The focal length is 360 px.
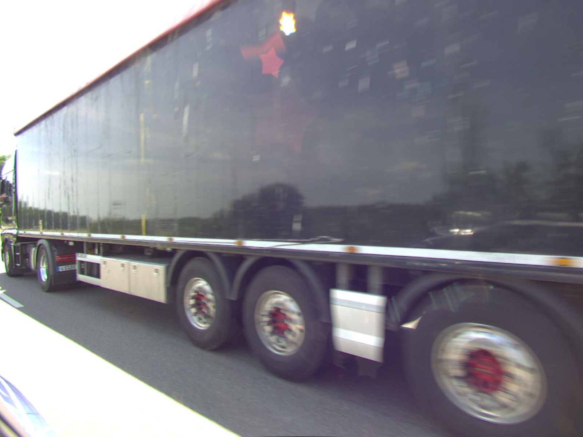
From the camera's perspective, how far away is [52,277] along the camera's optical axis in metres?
9.24

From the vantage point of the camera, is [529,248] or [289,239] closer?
[529,248]

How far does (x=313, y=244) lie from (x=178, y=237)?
2.01 m

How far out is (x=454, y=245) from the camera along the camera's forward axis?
2.25 m

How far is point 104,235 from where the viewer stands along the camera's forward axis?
5.91 m

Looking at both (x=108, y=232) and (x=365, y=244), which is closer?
(x=365, y=244)

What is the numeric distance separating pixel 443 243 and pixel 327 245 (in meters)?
0.91

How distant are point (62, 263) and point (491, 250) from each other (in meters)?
7.52

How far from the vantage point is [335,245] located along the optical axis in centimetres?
287

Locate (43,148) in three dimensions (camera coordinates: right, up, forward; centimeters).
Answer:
(-609, 167, 915)

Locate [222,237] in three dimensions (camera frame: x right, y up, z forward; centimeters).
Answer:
(-70, -19, 374)

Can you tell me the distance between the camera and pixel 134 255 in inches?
234

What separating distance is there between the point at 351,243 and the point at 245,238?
1203 millimetres

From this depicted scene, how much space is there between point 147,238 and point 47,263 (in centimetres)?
519

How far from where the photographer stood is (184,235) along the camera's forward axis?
422cm

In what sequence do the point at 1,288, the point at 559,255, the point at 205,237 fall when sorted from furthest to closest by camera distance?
1. the point at 1,288
2. the point at 205,237
3. the point at 559,255

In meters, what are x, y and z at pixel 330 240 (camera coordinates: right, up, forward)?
(0.31, -0.17, 2.86)

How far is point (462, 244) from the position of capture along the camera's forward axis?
223cm

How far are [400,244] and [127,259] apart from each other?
5974mm

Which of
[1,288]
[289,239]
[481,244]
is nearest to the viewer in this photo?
[481,244]

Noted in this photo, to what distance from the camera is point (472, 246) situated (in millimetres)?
2151

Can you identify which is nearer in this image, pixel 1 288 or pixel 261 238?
pixel 261 238

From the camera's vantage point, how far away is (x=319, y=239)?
295 centimetres
